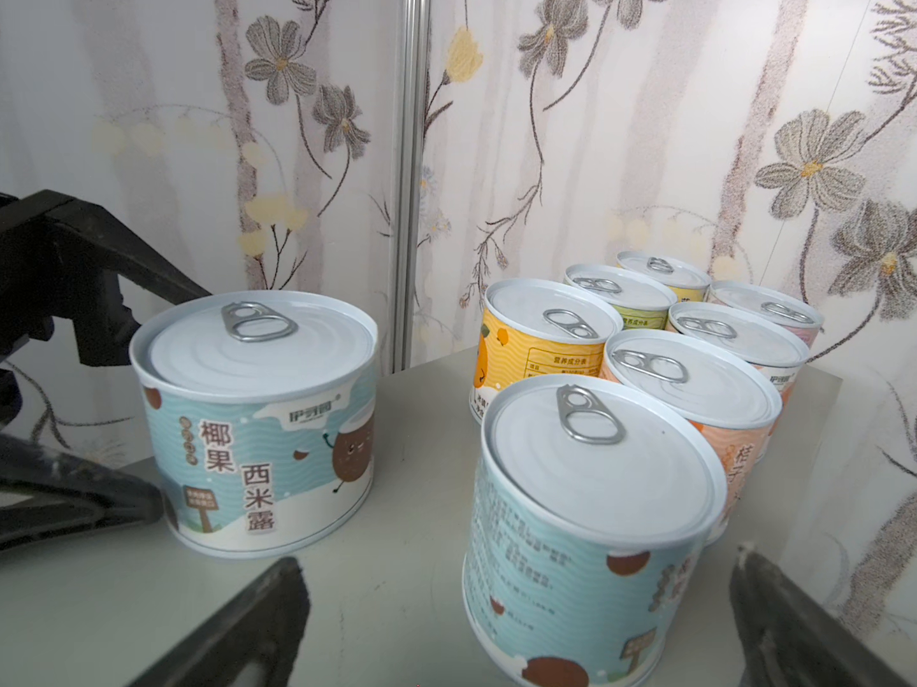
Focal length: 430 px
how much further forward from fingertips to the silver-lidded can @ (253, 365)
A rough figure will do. about 6cm
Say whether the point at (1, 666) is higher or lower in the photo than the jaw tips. lower
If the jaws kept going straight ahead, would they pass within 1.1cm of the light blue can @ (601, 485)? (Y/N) N
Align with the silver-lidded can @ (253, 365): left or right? left
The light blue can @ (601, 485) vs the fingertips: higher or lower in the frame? higher
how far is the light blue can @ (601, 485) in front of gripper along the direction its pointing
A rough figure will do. about 3cm
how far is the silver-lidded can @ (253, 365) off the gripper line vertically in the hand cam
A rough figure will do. up 2cm
